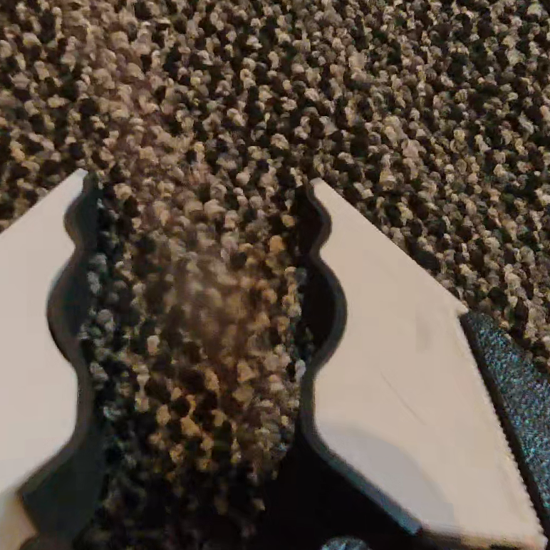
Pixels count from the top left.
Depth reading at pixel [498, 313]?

About 6.3 inches.

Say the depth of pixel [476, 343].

About 3.6 inches.

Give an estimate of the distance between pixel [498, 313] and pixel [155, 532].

About 4.0 inches.

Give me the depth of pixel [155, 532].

About 5.2 inches.

